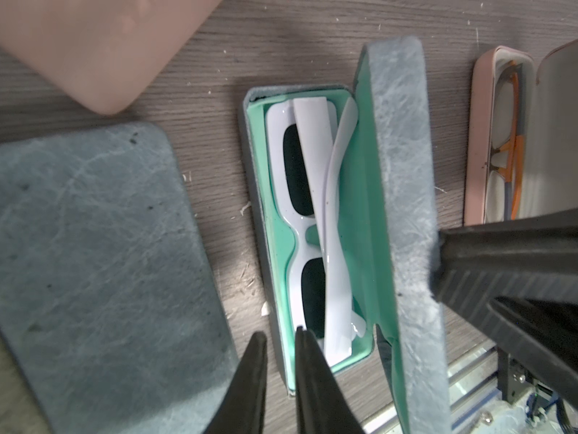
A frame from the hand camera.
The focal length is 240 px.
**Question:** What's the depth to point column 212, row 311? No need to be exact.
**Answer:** 10 cm

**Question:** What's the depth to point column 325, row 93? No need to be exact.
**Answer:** 11 cm

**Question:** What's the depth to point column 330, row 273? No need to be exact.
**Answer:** 11 cm

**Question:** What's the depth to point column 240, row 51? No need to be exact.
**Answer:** 12 cm

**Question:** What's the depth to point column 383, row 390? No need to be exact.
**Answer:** 20 cm

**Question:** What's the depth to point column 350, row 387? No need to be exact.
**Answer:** 19 cm

